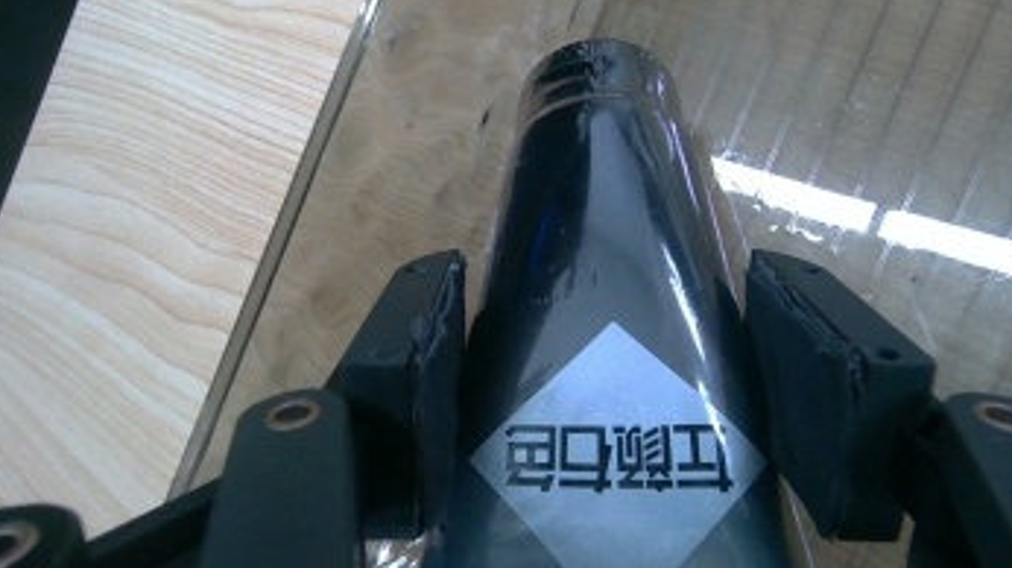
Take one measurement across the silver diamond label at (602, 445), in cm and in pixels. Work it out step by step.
Actual size ≈ 2.6 cm
Opposite edges: (547, 386), (696, 547)
Size in pixels = √((696 - 547)² + (547 - 386)²) = 219 px
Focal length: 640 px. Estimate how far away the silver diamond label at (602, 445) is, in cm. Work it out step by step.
Depth = focal length × actual size / size in pixels = 640 × 2.6 / 219 = 7.6 cm
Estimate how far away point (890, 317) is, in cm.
14.0
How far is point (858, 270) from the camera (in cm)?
14.3
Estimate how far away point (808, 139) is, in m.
0.150
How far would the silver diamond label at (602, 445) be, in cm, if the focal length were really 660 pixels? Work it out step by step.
Depth = focal length × actual size / size in pixels = 660 × 2.6 / 219 = 7.8 cm
